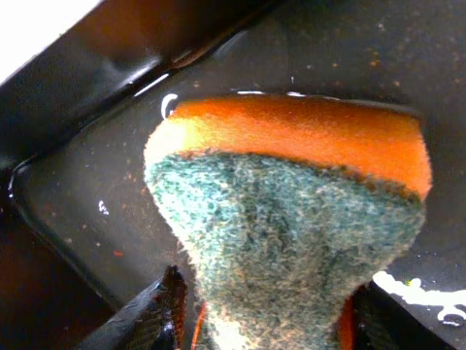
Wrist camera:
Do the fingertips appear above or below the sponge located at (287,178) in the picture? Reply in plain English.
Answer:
In the picture, the fingertips are below the sponge located at (287,178).
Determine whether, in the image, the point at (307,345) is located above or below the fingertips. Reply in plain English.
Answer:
In the image, the point at (307,345) is below the fingertips.
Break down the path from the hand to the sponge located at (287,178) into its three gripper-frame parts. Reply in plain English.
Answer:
5 millimeters right, 44 millimeters up and 14 millimeters back from the fingertips.
